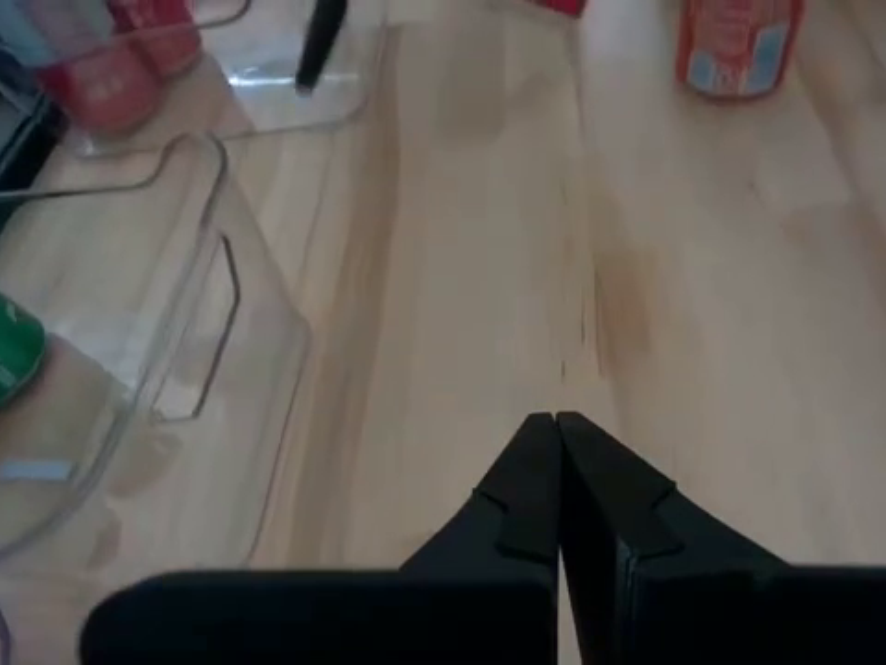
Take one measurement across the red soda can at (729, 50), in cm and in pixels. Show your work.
True size ≈ 6.2 cm
Opposite edges: (678, 50), (790, 50)
Size in the image = 790 - 678 = 112 px
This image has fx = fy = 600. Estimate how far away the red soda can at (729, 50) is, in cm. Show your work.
Distance = focal length · true size / size in the image = 600 · 6.2 / 112 = 33.2 cm
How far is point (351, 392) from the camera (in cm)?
28.6
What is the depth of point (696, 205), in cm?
31.7
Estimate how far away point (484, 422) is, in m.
0.267
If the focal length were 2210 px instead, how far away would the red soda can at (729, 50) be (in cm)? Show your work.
Distance = focal length · true size / size in the image = 2210 · 6.2 / 112 = 122.3 cm
